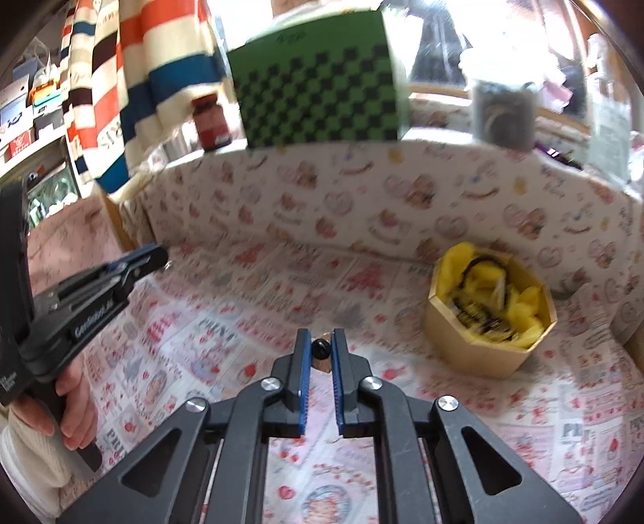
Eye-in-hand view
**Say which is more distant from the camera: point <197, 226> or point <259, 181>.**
Point <197, 226>

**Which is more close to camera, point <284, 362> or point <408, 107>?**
Point <284, 362>

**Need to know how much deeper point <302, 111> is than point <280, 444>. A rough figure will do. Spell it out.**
Sixty-three millimetres

